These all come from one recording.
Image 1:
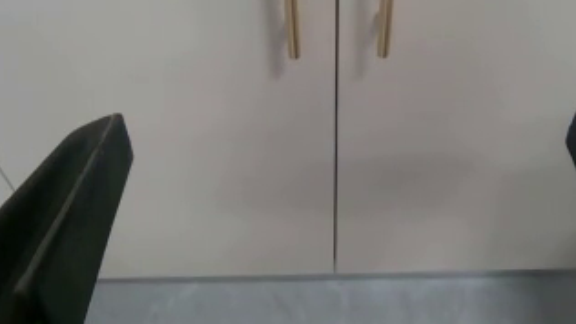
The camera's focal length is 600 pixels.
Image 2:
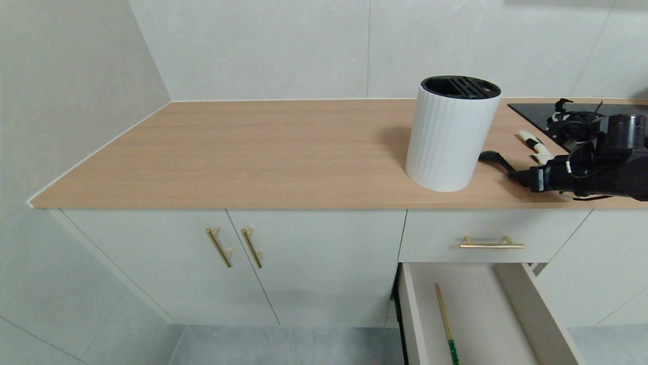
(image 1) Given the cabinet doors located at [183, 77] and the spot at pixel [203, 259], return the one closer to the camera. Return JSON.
{"estimate": "cabinet doors located at [183, 77]"}
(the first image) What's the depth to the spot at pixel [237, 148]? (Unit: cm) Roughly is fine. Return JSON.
{"estimate_cm": 65}
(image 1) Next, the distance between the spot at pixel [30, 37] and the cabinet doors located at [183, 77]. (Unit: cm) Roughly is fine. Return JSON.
{"estimate_cm": 14}
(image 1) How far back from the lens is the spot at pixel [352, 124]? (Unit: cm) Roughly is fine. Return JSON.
{"estimate_cm": 63}
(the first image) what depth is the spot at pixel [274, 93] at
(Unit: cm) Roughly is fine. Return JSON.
{"estimate_cm": 59}
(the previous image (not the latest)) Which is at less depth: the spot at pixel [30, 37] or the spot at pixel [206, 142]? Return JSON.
{"estimate": "spot at pixel [30, 37]"}
